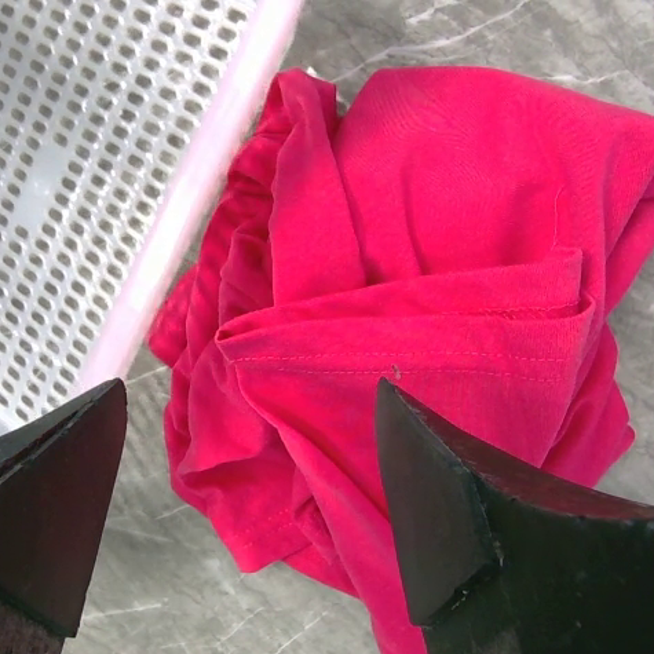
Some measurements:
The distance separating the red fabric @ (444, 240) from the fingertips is ninety-five millimetres.
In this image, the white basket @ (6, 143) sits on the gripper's left.
